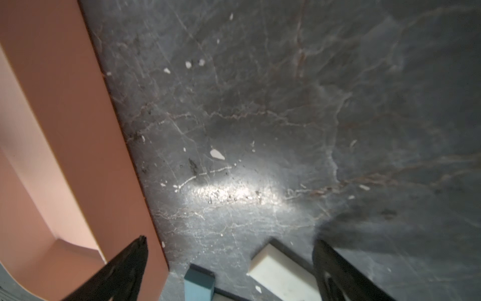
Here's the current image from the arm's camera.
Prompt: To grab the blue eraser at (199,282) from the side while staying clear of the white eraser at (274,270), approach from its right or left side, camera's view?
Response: left

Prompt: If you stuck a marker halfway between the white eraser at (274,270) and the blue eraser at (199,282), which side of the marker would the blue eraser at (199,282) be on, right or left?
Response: left

